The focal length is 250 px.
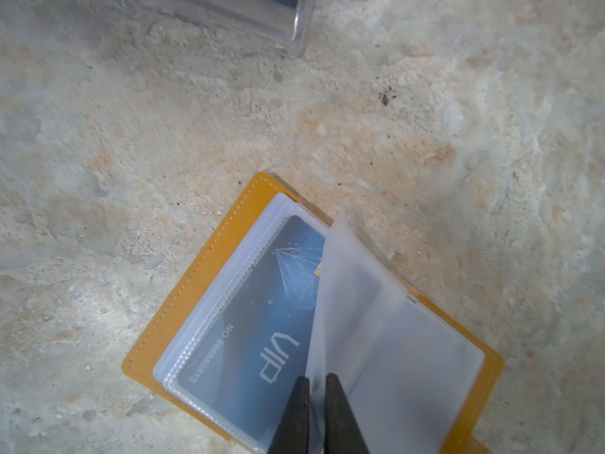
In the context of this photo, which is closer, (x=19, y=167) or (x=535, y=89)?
(x=19, y=167)

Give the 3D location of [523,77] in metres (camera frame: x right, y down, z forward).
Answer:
(0.137, -0.086, 0.159)

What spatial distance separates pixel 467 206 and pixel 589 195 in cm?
8.5

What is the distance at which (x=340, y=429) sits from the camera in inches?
2.51

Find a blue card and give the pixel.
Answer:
(248,333)

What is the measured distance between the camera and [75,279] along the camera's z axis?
0.119 meters

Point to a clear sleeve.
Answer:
(354, 307)

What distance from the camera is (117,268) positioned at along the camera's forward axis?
121mm

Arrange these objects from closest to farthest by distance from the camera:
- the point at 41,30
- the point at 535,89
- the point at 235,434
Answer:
1. the point at 235,434
2. the point at 41,30
3. the point at 535,89

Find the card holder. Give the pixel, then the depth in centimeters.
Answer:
(197, 282), 11.9 centimeters

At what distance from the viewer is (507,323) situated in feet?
0.451

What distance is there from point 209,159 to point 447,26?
0.158 metres

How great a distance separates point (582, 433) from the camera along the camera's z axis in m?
0.134

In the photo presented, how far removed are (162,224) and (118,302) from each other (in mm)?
38

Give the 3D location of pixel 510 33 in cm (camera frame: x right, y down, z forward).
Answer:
(12.9, -11.1, 16.2)

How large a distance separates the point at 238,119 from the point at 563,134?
197mm

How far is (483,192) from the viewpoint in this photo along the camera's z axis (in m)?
0.146

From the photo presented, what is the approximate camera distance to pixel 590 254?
14.9 centimetres

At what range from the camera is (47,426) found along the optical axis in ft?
0.360

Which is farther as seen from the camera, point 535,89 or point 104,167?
point 535,89
